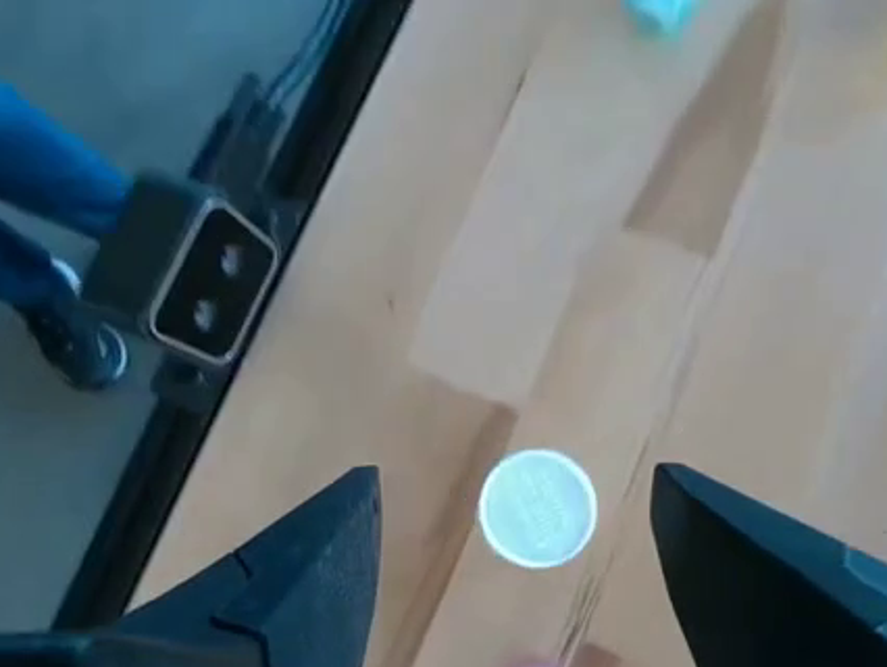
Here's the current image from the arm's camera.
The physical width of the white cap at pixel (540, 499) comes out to 0.026 m.
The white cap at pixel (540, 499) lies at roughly 0.153 m from the camera.
